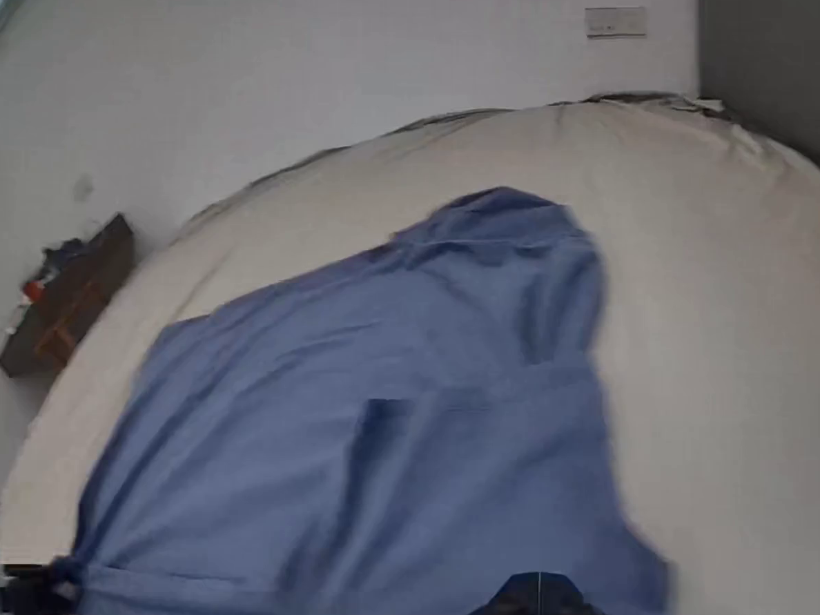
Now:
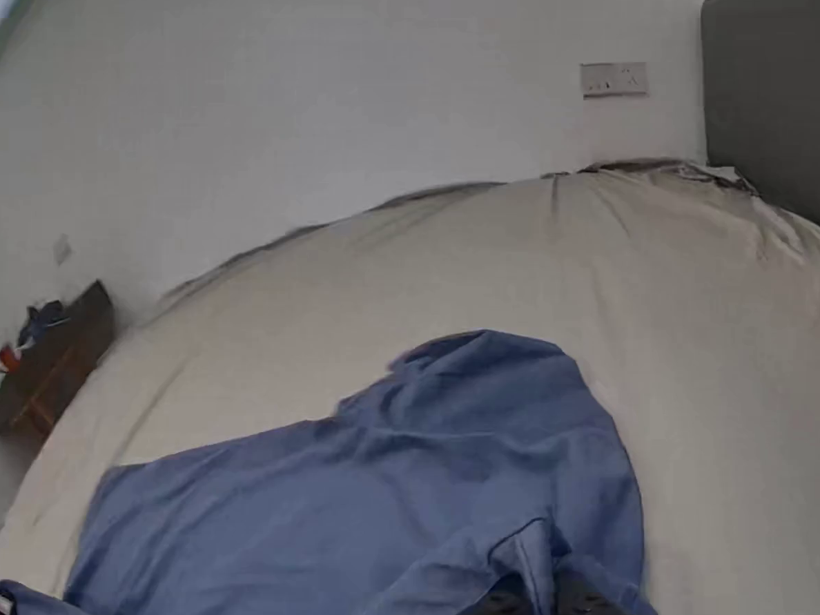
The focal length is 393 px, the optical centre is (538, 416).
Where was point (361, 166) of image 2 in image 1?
[383, 93]
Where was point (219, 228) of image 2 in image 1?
[245, 153]
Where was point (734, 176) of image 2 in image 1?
[720, 107]
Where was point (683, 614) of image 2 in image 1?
[634, 328]
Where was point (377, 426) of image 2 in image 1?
[421, 243]
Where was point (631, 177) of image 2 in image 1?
[628, 105]
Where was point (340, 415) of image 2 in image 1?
[391, 242]
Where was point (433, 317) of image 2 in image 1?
[458, 193]
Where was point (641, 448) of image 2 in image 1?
[610, 251]
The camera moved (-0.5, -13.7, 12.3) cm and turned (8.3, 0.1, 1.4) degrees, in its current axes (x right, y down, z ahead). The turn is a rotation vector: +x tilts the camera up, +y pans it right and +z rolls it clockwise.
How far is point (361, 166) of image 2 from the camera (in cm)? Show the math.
Same point in image 1: (383, 93)
Lens distortion: too large to triangulate
Depth by eye ~ 87.0 cm
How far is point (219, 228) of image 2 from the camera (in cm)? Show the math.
Same point in image 1: (245, 153)
Lens distortion: too large to triangulate
Depth by eye ~ 89.0 cm
